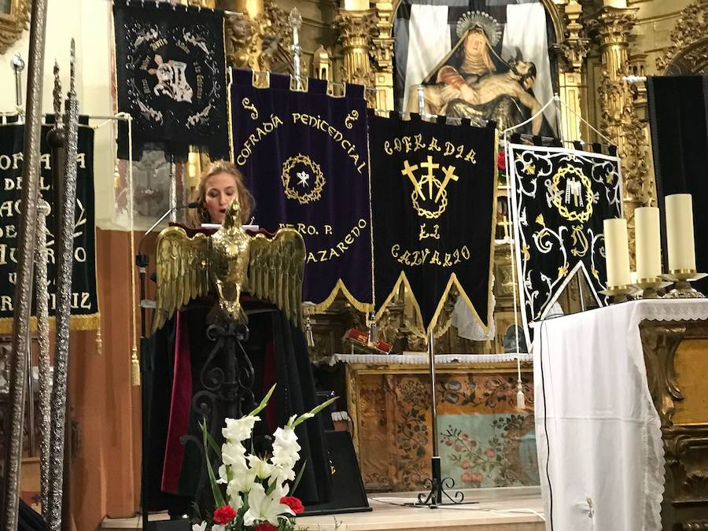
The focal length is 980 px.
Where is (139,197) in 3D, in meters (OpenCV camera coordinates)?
(-1.18, -0.38, 5.38)

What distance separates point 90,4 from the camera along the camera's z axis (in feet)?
16.9

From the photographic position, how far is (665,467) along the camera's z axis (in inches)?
121

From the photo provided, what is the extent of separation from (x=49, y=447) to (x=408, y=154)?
407 cm

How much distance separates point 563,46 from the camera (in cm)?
883

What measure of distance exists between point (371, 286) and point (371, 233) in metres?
0.30

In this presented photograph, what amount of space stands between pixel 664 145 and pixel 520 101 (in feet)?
10.5

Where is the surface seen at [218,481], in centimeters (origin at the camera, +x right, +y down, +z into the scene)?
(-31, 49, 222)

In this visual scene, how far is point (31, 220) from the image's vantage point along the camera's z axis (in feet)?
3.45

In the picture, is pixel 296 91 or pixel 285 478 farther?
pixel 296 91

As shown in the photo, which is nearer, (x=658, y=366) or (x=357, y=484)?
(x=658, y=366)

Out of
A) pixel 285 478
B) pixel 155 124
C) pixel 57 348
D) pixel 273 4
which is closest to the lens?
pixel 57 348

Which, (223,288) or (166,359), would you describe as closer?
(223,288)

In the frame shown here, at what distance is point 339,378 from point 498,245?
1.91 meters

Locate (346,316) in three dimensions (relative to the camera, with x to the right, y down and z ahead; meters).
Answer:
(-0.06, 0.40, 7.59)

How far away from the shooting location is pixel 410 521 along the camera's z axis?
4.25 m

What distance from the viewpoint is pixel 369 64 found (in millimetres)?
8352

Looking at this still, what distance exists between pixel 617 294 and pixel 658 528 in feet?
2.98

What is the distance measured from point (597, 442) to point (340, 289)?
2.18m

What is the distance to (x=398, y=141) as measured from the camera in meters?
5.61

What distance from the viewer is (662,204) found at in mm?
5762

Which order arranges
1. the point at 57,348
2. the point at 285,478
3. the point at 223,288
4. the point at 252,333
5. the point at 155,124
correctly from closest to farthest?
the point at 57,348
the point at 285,478
the point at 223,288
the point at 252,333
the point at 155,124

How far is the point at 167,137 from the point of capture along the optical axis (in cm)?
488
